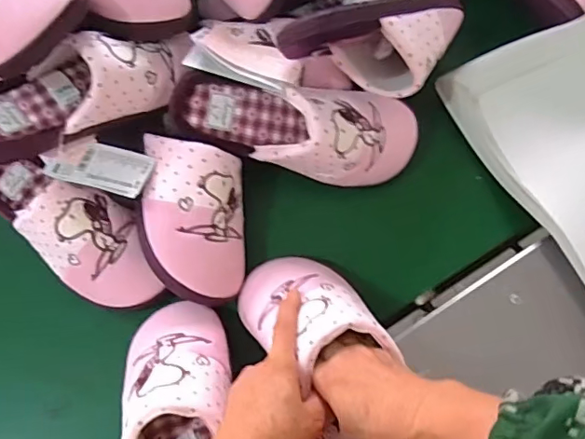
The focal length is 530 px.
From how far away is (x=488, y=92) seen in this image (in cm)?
54.7

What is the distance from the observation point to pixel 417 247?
22.39 inches

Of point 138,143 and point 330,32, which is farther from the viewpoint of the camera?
point 138,143

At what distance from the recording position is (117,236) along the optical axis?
50.3cm

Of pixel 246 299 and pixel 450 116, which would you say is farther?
pixel 450 116

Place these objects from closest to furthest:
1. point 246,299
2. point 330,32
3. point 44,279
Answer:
point 330,32
point 246,299
point 44,279

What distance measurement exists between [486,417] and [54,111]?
1.407ft

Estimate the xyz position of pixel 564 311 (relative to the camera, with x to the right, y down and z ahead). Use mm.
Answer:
(253, 86, 488)

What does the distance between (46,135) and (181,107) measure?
12.0cm

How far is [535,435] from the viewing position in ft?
0.967

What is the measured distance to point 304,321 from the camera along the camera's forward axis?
43.7 centimetres

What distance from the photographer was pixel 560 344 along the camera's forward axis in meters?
0.477

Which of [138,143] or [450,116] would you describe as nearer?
[138,143]

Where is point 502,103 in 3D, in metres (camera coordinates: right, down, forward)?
(0.219, -0.120, 0.547)

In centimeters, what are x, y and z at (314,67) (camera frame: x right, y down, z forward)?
(2.2, -15.5, 54.0)

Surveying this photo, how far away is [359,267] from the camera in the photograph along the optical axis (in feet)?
1.890

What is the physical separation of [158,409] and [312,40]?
0.324 metres

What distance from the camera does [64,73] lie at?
0.497 metres

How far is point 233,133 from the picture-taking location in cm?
51.5

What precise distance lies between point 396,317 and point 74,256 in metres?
0.315

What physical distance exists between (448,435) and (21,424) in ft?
1.354

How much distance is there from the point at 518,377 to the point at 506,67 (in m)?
0.307

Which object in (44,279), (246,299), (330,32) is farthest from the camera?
(44,279)
